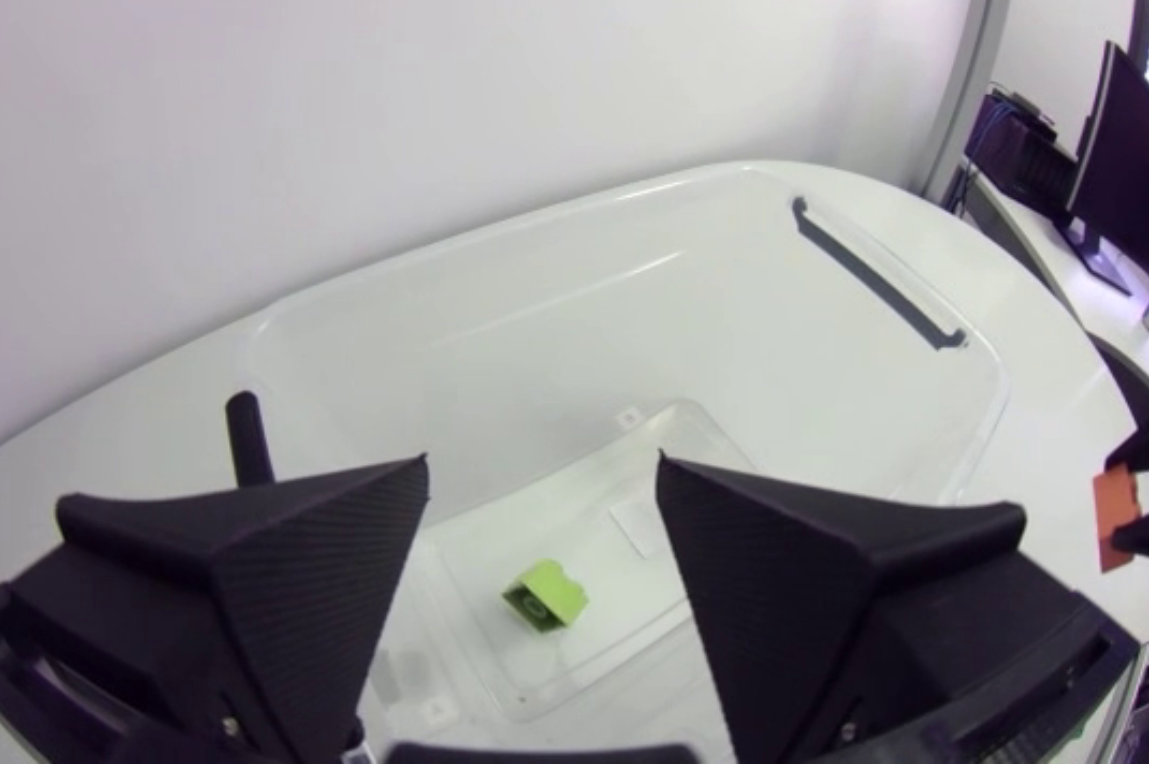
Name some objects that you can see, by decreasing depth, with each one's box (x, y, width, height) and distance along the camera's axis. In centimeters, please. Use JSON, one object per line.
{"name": "clear plastic lid", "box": [245, 167, 762, 591], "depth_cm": 37.2}
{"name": "clear plastic bin", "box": [414, 401, 336, 320], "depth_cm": 29.1}
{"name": "green toy block", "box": [503, 558, 85, 75], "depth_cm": 23.1}

